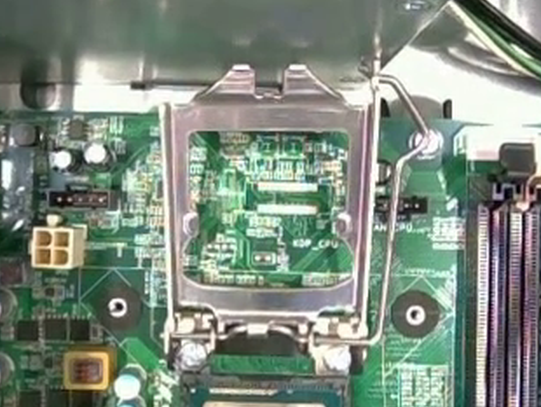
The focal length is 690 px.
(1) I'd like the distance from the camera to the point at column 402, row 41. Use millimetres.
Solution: approx. 134mm
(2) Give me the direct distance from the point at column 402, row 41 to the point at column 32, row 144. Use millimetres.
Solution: approx. 96mm
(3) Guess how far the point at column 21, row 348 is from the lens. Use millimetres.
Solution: approx. 173mm
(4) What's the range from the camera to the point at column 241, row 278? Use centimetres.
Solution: approx. 17.5cm
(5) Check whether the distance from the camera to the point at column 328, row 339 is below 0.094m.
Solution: no
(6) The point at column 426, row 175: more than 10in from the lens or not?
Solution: no
